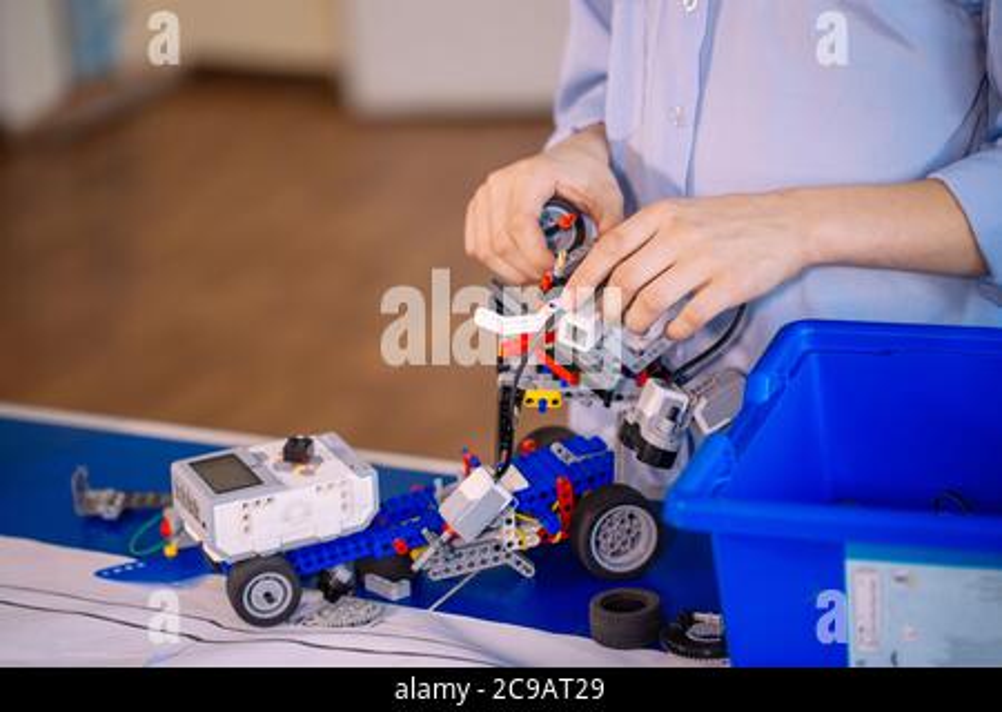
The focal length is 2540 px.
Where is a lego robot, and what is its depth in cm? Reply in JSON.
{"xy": [399, 532], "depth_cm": 145.5}
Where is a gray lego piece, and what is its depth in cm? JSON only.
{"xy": [475, 503], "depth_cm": 143.0}
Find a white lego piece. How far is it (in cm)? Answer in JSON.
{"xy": [274, 497], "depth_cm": 139.7}
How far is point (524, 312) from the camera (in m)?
1.482
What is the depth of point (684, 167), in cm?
151.8
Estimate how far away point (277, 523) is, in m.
1.409
